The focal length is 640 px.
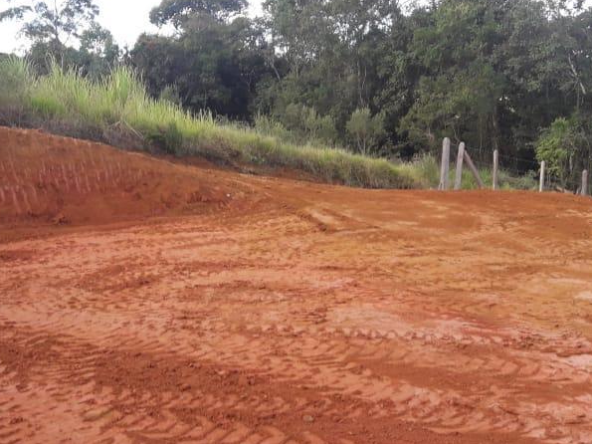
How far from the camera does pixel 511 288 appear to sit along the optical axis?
17.5 feet

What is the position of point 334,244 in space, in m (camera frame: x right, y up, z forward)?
(0.43, -0.25, 7.25)

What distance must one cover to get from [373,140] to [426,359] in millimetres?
22145

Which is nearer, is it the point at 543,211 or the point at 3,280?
the point at 3,280

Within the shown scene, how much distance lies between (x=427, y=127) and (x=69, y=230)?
65.4ft

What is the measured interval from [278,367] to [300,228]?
4931mm

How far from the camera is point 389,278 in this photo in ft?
18.2

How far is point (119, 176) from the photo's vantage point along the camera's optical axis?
9.11 m

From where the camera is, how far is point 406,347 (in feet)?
12.0

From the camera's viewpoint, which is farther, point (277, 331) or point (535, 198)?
point (535, 198)

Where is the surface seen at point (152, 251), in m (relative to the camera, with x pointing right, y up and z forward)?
(-1.49, -0.30, 6.52)

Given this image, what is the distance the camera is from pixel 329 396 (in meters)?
2.99

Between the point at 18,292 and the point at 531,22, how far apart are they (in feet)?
76.8

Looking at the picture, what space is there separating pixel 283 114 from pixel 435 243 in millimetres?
16890

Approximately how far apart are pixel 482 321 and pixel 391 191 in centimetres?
764

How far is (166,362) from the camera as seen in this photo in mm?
3338

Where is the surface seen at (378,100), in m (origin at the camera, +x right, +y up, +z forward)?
(3.45, 5.16, 27.59)

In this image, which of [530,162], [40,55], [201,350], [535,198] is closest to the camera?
[201,350]

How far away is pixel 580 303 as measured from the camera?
491cm

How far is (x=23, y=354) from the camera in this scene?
3406 millimetres

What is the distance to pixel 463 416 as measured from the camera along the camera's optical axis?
2.83 m

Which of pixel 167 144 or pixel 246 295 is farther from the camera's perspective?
pixel 167 144

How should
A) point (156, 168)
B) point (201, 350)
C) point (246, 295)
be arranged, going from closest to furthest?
1. point (201, 350)
2. point (246, 295)
3. point (156, 168)
